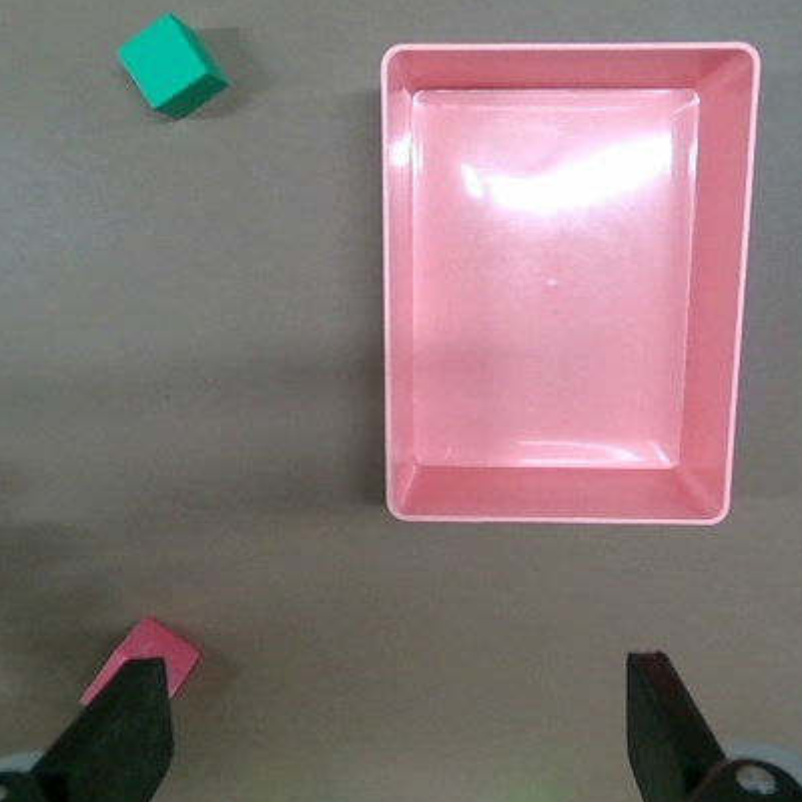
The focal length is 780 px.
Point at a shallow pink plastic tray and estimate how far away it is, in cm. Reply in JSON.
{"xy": [568, 183], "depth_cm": 59.9}
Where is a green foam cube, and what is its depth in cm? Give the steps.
Position in the image: (167, 59)
Edge pixels: (139, 89), (203, 45)
Span in the image = √((203 - 139)² + (89 - 45)²) = 78 px
Actual span ≈ 5.6 cm
Distance = focal length × actual span / span in the image = 780 × 5.6 / 78 = 56.0 cm
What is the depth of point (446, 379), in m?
0.636
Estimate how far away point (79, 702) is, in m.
0.711
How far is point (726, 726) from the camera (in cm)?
68.6
